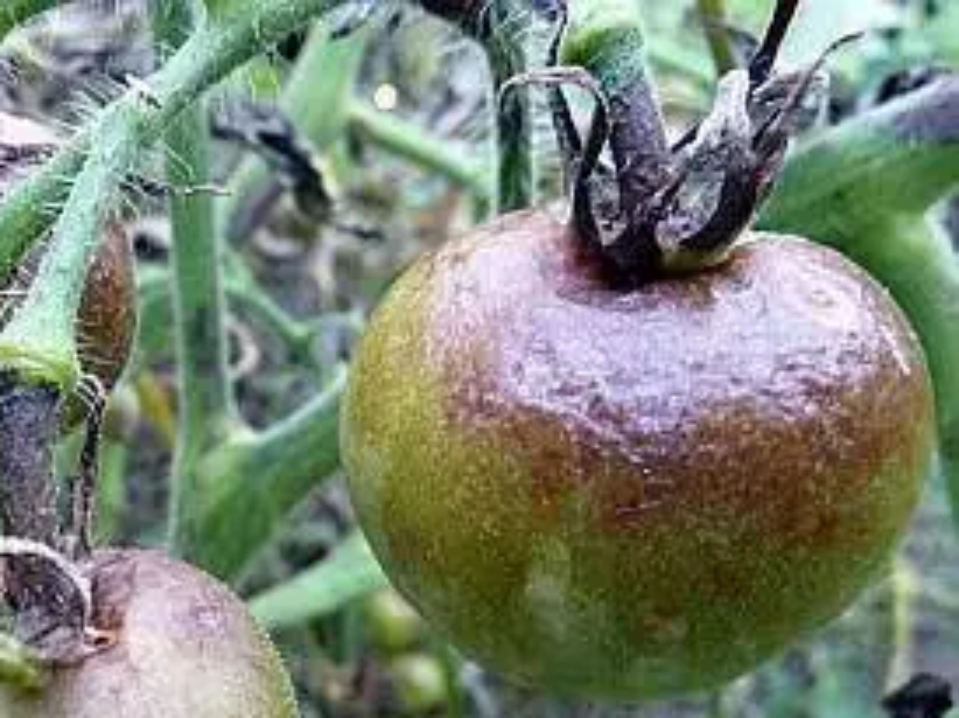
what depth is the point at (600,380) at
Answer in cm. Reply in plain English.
Measured from the camera, the point at (600,380) is 36 centimetres away.
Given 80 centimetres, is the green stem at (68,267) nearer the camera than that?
yep
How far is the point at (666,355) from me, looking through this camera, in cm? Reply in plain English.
The point at (666,355) is at a depth of 36 centimetres.
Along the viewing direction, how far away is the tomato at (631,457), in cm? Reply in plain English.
The estimated depth of the tomato at (631,457) from the camera is 36 centimetres.
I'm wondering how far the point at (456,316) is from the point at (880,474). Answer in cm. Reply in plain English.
Going straight from the point at (880,474) to the point at (456,316) covers 4 centimetres.
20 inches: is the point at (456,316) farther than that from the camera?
nope
